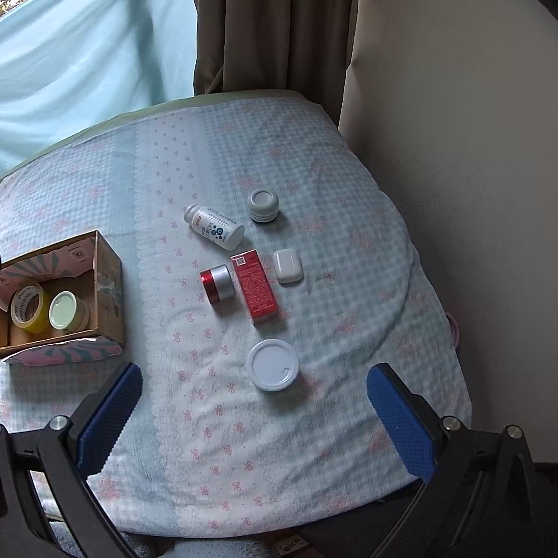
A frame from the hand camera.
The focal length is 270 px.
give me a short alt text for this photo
small containers and boxes spread out on a pale blue and pink patterned cloth in front of a gripper.
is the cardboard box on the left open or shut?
open at the top
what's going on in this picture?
a two-jawed gripper with blue pads faces a patterned cloth surface holding a few small containers, a red box and an open box with tape in it.
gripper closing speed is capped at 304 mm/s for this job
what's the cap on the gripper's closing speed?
it's capped at 304 mm/s.
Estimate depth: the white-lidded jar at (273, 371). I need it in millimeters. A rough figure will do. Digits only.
328
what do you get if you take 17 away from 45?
28
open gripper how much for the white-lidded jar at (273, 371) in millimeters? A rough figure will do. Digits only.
68
